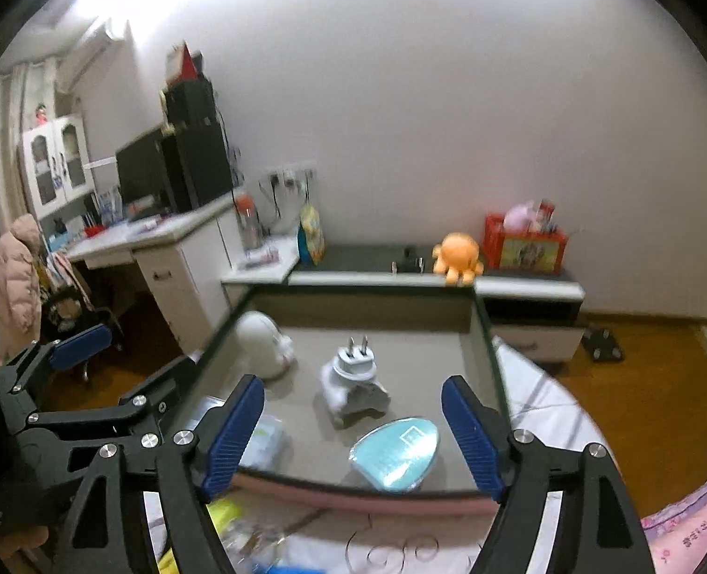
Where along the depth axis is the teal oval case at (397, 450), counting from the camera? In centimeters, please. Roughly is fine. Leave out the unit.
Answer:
18
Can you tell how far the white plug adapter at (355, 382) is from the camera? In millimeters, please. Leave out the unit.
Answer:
226
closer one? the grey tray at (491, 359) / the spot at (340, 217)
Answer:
grey tray at (491, 359)
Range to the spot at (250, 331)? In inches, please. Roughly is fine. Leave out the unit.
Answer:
10
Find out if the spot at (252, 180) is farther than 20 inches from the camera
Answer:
Yes
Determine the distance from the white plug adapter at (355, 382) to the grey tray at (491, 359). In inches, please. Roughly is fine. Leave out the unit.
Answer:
5
